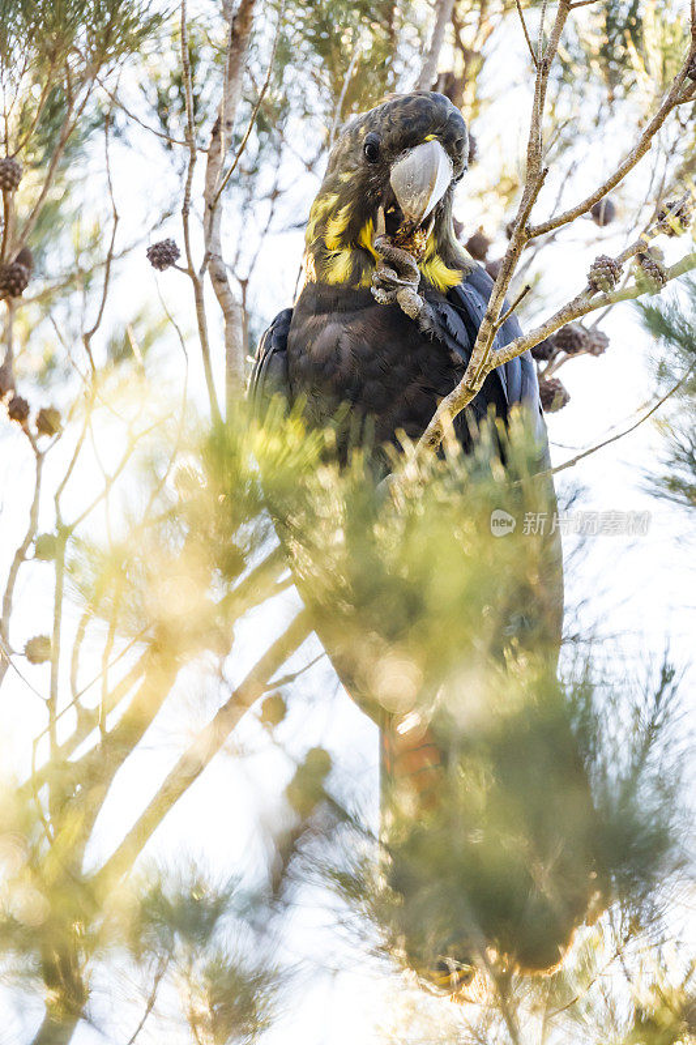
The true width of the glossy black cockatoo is 5.4 inches.
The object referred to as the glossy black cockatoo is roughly 18.1 inches long.
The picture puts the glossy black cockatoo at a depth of 29.2 inches.
